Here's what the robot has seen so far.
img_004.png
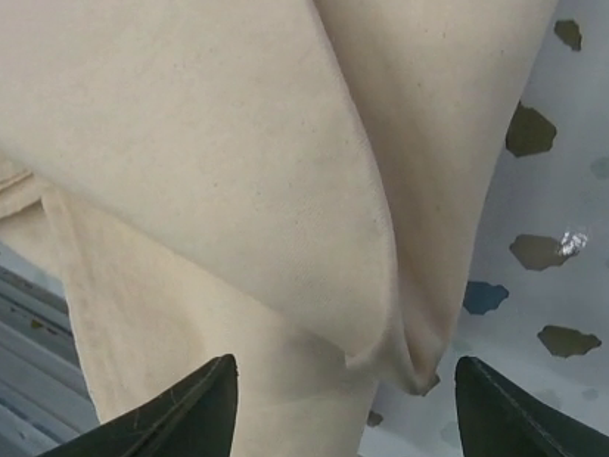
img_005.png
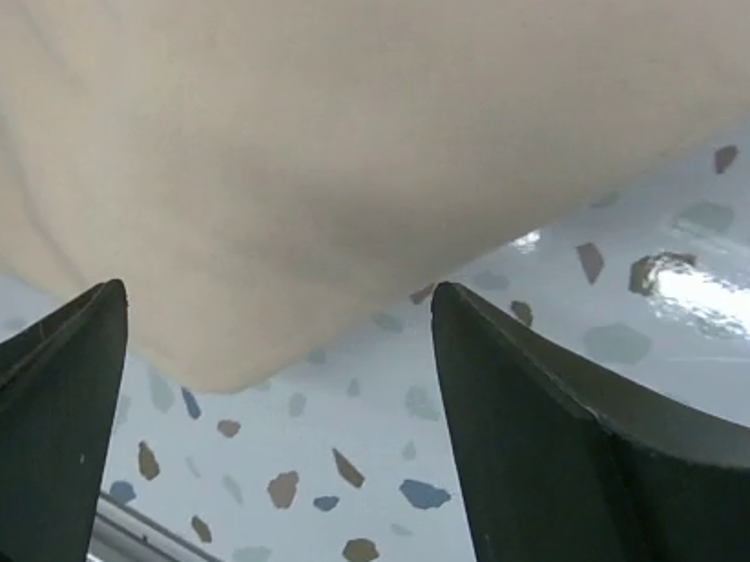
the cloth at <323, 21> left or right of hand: Right.
